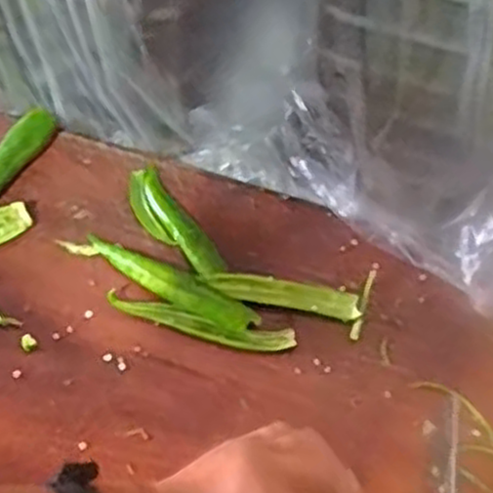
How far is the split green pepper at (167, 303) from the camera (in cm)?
53.8
